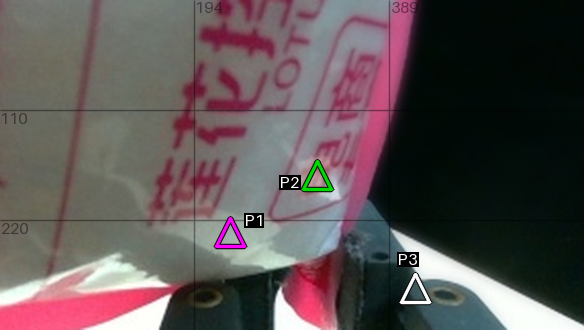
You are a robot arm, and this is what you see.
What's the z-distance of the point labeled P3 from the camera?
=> roughly 0.07 metres
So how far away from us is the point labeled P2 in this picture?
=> roughly 0.07 metres
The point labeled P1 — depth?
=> roughly 0.07 metres
